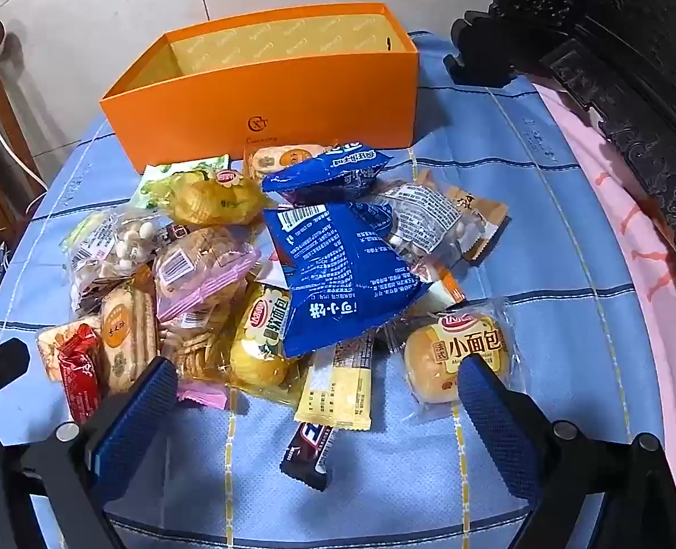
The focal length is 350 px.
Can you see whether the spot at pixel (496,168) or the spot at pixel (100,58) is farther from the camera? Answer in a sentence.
The spot at pixel (100,58) is farther.
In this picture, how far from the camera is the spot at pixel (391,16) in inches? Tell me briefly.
13 inches, roughly.
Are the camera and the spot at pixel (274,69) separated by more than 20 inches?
nope
